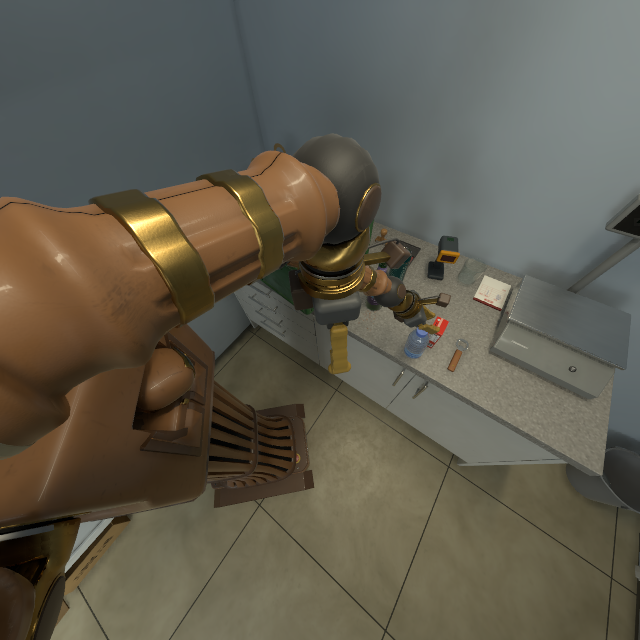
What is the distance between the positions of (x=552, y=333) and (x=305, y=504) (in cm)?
143.9

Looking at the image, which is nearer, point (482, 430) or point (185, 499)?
point (185, 499)

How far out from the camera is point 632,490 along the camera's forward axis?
4.147 feet

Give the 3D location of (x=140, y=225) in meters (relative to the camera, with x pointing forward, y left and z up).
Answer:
(0.080, 0.059, 0.031)

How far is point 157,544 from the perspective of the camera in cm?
132.7

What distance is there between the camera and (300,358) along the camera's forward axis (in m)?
1.857

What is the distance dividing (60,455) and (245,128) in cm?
143.9

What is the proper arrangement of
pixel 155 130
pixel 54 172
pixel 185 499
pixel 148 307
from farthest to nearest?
pixel 155 130 → pixel 54 172 → pixel 185 499 → pixel 148 307

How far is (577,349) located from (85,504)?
1.149 m

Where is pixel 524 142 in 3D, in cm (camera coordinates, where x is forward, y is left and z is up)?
(73.4, -61.6, 53.5)

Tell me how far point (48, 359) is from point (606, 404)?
3.959ft

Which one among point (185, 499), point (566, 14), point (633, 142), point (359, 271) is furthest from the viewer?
point (633, 142)

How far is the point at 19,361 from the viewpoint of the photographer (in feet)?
0.205

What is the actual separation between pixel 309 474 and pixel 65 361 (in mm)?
1568

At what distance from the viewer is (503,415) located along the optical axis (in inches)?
29.53

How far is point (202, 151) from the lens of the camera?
108.1 cm

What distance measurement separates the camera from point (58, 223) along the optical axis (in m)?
0.068

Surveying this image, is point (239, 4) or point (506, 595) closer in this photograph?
point (239, 4)

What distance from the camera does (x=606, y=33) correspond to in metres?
0.538

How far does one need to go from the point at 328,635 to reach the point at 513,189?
79.89 inches

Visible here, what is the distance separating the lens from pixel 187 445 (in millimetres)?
439

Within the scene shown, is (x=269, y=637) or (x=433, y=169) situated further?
(x=269, y=637)

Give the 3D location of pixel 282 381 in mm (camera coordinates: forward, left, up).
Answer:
(1769, 273, -447)
